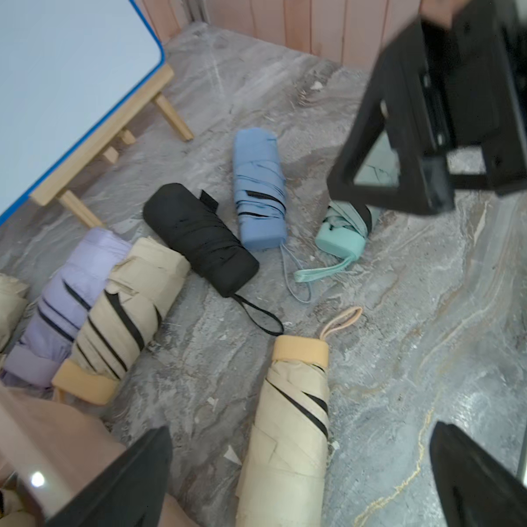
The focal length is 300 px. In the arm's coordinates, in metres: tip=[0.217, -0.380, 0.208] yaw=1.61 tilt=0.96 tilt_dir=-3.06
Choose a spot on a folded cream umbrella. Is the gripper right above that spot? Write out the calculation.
Folded cream umbrella: pixel (293, 388)
Where the gripper would land: (313, 437)
Error right in the image ≈ -0.017 m
Error up in the image ≈ 0.036 m
Image right, in the arm's axes = (cos(yaw), sin(yaw)) = (cos(1.61), sin(1.61)) = (-0.039, 0.999)
Image up, in the arm's axes = (-sin(yaw), cos(yaw)) = (-0.999, -0.039)
Move = error right × image right + error up × image up = -0.017 × (-0.039, 0.999) + 0.036 × (-0.999, -0.039) = (-0.035, -0.018) m
Target = tip + move = (0.217, -0.380) + (-0.035, -0.018) = (0.182, -0.398) m
Distance to move = √((-0.035)² + (-0.018)²) = 0.039 m
Lined up (within 0.02 m)? 0.039 ≥ 0.02, so no
